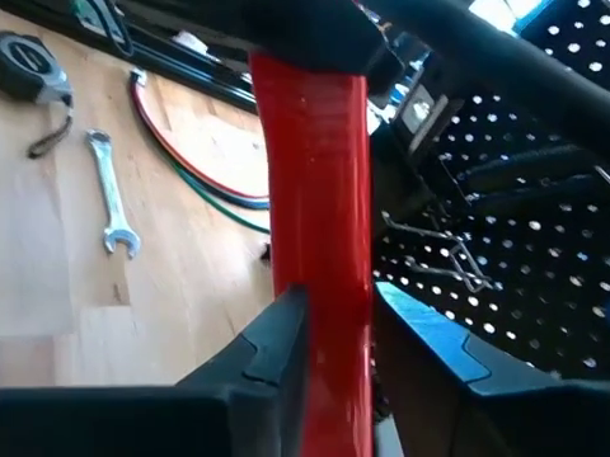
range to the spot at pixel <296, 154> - 10.6 centimetres
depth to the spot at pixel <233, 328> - 37.4 centimetres
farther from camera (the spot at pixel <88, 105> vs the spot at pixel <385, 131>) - the spot at pixel <88, 105>
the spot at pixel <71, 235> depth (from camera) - 31.9 centimetres
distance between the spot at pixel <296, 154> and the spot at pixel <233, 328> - 29.7 centimetres
